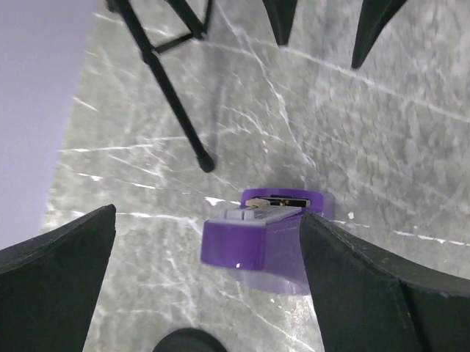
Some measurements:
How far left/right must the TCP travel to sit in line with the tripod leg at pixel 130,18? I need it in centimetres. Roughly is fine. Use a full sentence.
Centering the tool tip on the tripod leg at pixel 130,18 calls for a sideways translation of 7 centimetres to the left.
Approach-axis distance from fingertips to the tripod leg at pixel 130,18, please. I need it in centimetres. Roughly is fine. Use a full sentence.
Only counting the approach direction, the tripod leg at pixel 130,18 is forward of the fingertip plane by 20 centimetres.
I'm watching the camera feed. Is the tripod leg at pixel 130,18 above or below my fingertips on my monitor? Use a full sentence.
In the 2D image, the tripod leg at pixel 130,18 is above the fingertips.
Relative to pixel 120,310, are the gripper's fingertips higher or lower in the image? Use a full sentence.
The gripper's fingertips are higher in the image.
